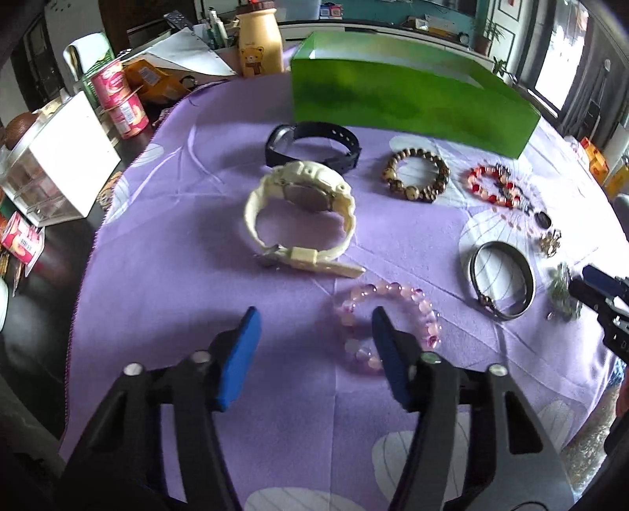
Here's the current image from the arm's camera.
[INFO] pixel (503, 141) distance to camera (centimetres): 19.1
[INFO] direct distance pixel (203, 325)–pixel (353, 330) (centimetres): 8.6
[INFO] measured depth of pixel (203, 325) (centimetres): 12.5
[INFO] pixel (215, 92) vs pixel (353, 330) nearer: pixel (353, 330)
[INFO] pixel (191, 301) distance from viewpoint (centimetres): 13.3
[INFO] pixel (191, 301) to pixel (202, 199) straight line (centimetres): 8.3
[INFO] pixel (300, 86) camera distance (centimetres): 18.4
